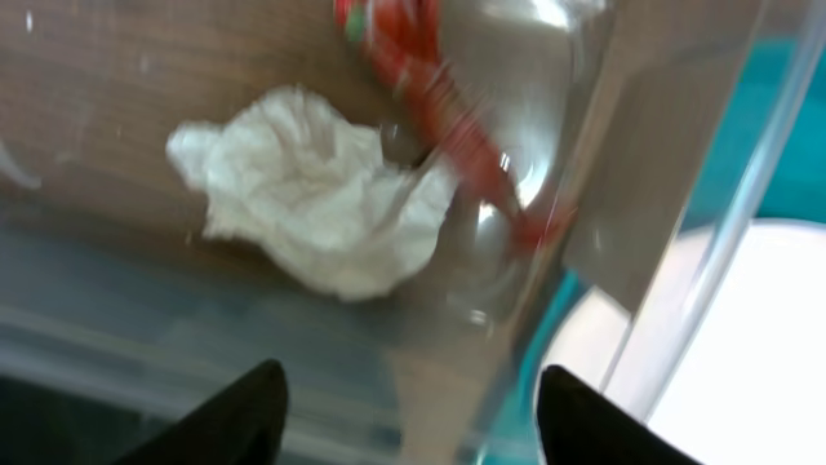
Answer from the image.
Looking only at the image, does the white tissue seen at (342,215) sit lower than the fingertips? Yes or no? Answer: No.
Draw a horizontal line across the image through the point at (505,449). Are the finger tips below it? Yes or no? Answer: No.
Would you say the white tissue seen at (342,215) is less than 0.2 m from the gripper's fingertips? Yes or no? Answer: Yes.
